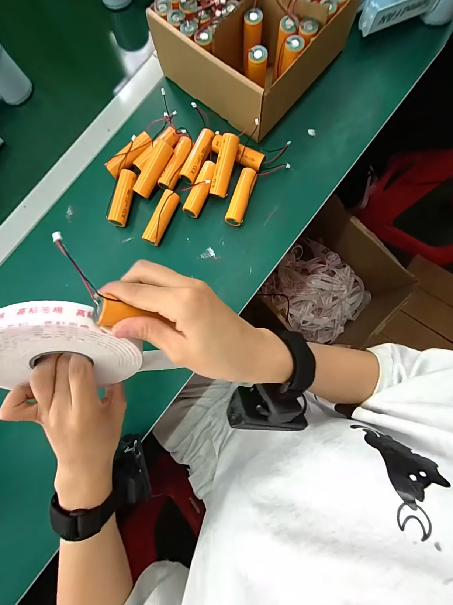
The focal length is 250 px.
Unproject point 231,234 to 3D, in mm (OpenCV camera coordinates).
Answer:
(7, -91, 328)

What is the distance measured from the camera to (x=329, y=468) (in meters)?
0.198

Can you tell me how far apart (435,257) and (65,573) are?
115.1cm

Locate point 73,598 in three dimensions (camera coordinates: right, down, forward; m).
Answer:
(-0.144, 0.279, 0.232)

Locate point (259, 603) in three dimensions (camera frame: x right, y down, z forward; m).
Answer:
(0.022, 0.205, 0.168)

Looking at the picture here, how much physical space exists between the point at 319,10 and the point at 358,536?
1.613 feet

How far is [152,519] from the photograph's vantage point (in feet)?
2.003

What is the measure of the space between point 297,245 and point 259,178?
2.007 ft

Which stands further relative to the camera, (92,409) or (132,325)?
(92,409)

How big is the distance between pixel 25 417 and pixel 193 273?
218 mm

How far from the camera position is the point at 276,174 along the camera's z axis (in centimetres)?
33.6

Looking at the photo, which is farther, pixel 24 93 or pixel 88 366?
pixel 24 93

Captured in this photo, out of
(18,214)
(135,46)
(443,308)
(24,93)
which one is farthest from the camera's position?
(443,308)

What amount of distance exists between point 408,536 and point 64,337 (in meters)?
0.254

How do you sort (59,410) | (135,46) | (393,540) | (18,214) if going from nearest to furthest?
1. (393,540)
2. (59,410)
3. (18,214)
4. (135,46)

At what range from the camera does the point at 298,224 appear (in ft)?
1.071

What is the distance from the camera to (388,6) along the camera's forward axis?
1.061 feet

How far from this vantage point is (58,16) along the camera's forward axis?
475 millimetres

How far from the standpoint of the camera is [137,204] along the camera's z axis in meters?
0.340

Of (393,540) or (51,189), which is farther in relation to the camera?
(51,189)

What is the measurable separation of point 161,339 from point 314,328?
767 mm

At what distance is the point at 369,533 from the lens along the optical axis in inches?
6.27

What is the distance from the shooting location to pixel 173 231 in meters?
0.331
